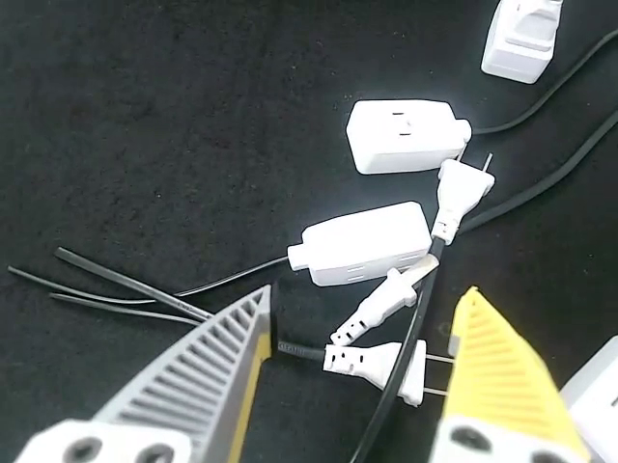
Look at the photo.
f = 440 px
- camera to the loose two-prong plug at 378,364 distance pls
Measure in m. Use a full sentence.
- The distance between the lens and the loose two-prong plug at 378,364 is 0.168 m.
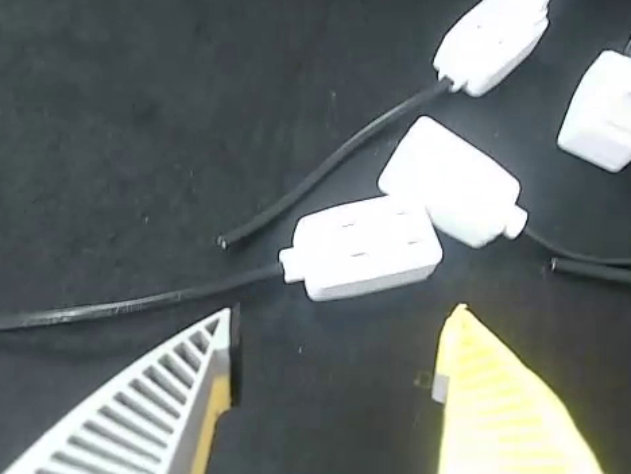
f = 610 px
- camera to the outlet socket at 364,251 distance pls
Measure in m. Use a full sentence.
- The distance between the lens and the outlet socket at 364,251 is 0.213 m.
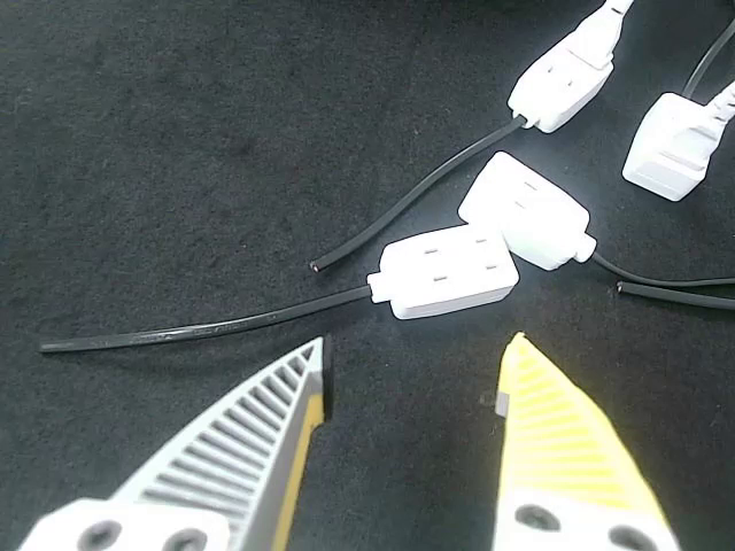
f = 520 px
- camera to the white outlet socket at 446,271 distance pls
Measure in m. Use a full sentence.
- The distance between the lens and the white outlet socket at 446,271 is 0.194 m.
